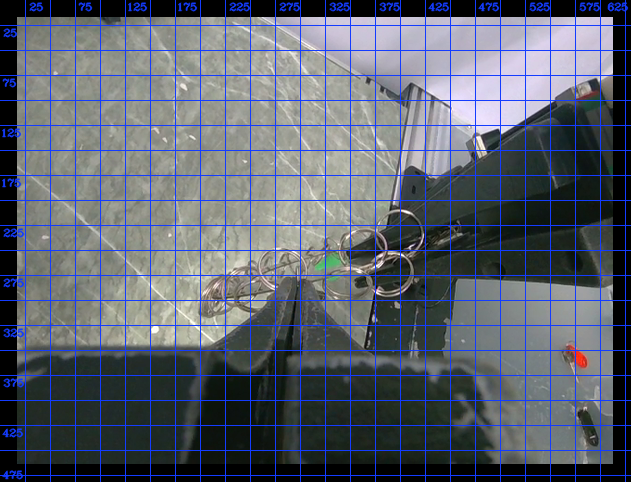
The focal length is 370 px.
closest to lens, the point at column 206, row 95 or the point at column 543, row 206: the point at column 543, row 206
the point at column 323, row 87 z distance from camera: 0.563 m
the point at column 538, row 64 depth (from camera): 0.581 m
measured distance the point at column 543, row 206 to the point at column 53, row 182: 0.407 m
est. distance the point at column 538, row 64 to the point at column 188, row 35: 0.539 m
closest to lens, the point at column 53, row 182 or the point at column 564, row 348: the point at column 53, row 182
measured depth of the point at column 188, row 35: 0.489 m
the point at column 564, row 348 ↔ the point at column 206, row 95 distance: 0.658 m
